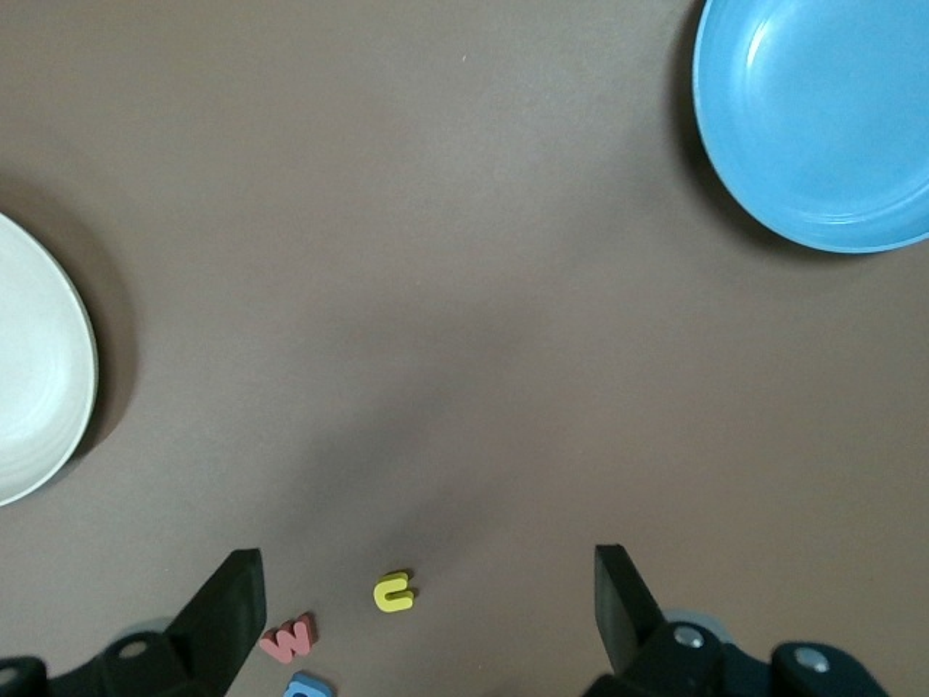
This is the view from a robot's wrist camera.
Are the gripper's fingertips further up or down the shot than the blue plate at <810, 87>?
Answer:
down
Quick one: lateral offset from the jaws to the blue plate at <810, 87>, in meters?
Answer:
right by 0.207m
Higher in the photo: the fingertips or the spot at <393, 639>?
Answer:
the fingertips
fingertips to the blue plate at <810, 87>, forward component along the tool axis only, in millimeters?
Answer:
172mm
